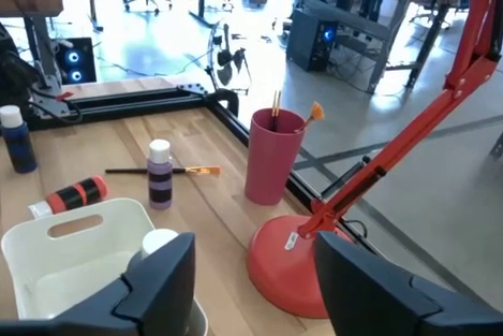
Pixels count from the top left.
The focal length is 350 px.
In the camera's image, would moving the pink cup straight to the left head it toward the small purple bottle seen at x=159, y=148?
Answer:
yes
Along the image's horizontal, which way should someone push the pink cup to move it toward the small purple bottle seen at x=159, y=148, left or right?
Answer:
left
